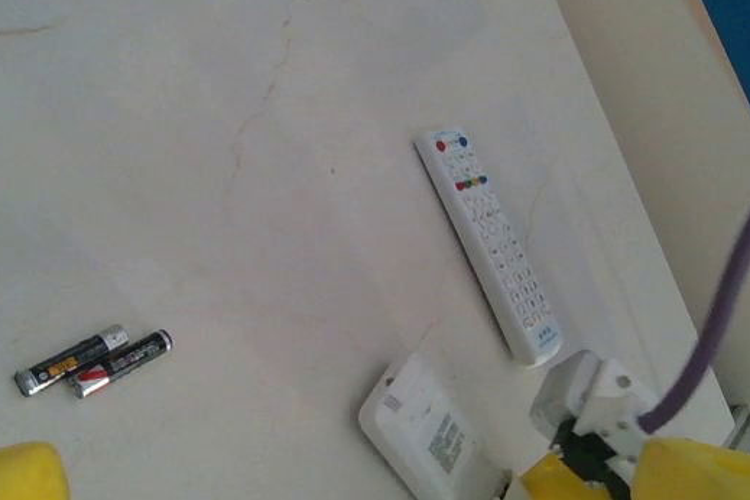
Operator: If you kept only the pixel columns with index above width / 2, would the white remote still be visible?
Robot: yes
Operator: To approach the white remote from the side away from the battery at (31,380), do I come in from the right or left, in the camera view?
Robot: right
